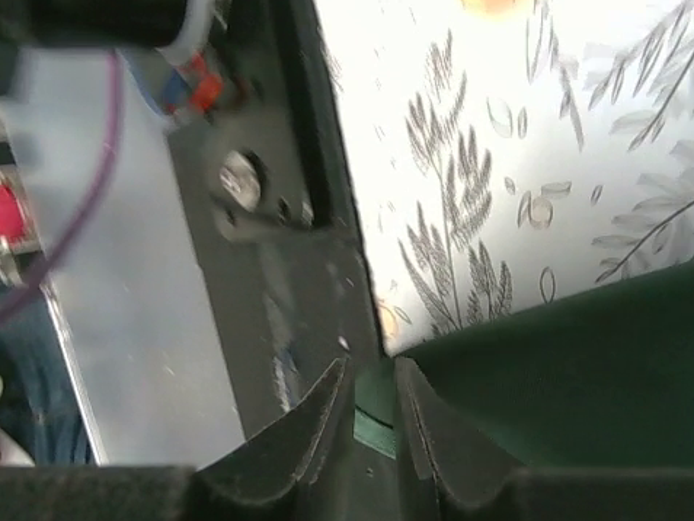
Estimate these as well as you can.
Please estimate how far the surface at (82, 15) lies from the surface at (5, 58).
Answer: 2.5 cm
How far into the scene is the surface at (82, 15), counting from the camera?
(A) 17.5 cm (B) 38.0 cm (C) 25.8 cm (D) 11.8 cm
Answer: A
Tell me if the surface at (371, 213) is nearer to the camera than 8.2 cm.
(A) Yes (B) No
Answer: B
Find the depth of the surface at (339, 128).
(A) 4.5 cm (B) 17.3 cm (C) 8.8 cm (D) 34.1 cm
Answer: B
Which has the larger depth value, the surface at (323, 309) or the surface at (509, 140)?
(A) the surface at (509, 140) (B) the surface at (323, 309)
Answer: B
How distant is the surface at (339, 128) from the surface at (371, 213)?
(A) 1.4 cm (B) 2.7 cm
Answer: B
